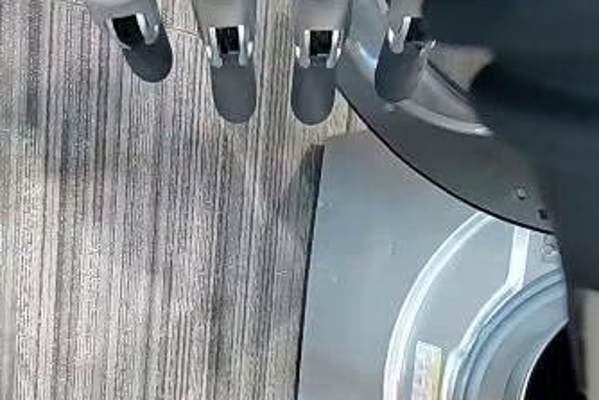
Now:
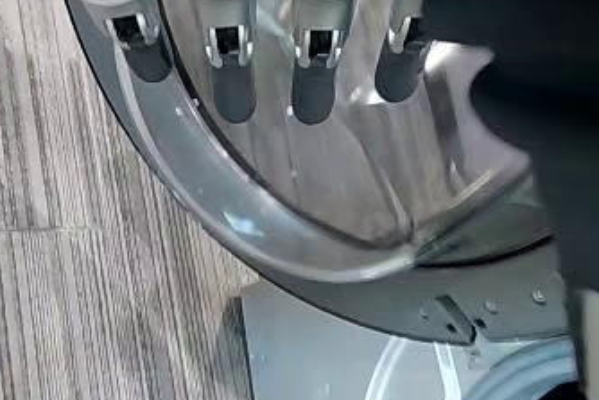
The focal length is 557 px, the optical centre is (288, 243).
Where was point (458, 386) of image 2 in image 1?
[523, 273]
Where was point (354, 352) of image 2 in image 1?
[429, 221]
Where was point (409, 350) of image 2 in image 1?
[486, 229]
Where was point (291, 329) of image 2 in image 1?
[367, 186]
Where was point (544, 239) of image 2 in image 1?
out of view
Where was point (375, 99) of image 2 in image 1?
out of view
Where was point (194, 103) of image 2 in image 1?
out of view
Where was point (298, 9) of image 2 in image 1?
on the gripper
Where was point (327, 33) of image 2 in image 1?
on the gripper
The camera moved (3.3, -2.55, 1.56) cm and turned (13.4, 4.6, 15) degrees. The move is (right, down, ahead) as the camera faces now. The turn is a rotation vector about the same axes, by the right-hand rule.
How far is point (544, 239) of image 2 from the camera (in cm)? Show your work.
Match in image 1: out of view, so can't triangulate
Depth by eye ≈ 32.3 cm
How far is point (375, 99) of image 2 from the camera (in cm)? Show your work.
Match in image 1: out of view, so can't triangulate
Depth by eye ≈ 32.6 cm
